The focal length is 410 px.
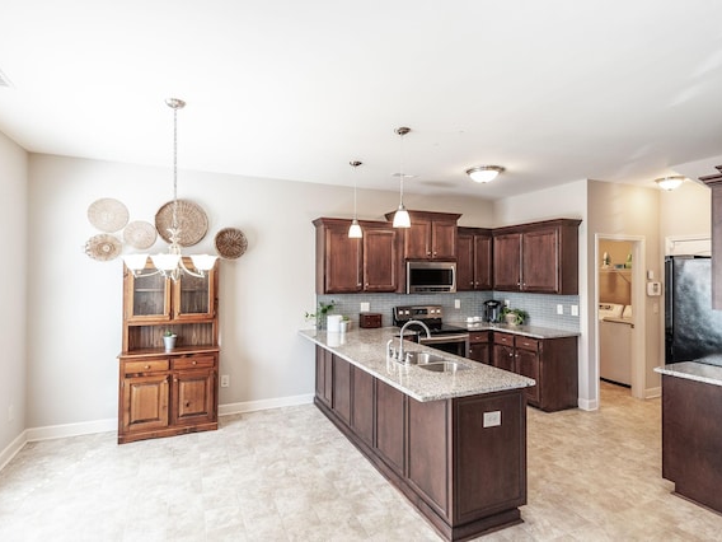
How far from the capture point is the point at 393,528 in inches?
99.9

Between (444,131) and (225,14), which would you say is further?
(444,131)

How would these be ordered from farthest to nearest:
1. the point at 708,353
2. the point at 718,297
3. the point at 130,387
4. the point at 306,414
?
the point at 306,414 → the point at 130,387 → the point at 708,353 → the point at 718,297

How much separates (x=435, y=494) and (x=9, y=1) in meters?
3.34

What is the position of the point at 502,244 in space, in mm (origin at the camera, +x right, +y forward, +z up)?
(1991, 5729, 368)

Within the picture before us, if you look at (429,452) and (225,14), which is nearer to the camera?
(225,14)

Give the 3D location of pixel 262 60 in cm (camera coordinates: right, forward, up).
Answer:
(-54, 221, 115)

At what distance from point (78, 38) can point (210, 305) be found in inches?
107

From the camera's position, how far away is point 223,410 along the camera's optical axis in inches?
181

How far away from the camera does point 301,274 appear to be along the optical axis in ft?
16.5

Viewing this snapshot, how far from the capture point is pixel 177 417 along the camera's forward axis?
4002 millimetres

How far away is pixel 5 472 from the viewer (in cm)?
324

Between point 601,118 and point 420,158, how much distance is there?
155 cm

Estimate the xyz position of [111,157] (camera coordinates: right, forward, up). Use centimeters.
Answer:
(-249, 405, 114)

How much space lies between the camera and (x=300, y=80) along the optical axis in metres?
2.44

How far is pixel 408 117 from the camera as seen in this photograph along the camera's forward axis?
298 centimetres

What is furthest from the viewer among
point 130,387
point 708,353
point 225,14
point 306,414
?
point 306,414

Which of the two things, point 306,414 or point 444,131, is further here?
point 306,414

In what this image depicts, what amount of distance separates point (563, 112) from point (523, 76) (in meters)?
0.70

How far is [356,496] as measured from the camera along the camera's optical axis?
9.52 ft

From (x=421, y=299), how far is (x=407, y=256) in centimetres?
80

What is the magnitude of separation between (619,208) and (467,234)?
6.08 ft

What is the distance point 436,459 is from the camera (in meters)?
2.55
